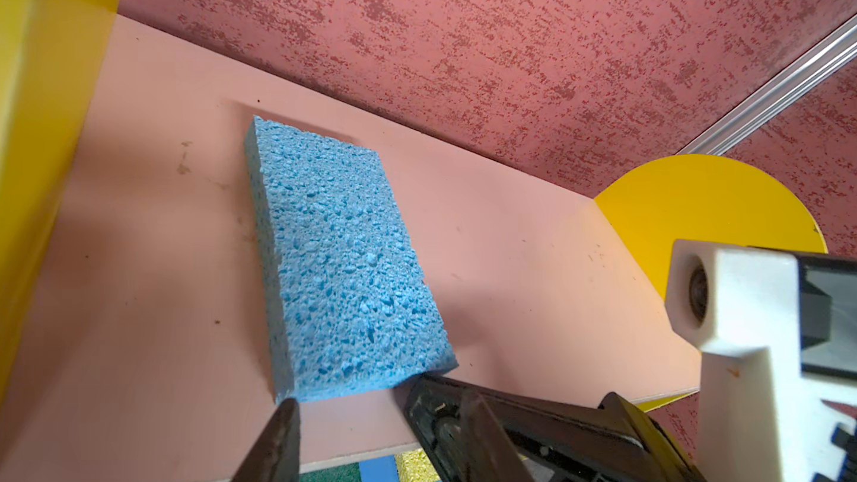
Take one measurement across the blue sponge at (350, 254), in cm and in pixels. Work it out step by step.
Physical span ≈ 11.7 cm
Edge pixels: (337, 140), (367, 390)
Span in the image = √((367 - 337)² + (390 - 140)²) = 252 px
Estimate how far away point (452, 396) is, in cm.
14.7
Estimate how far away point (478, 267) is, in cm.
25.3
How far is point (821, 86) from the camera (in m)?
0.597
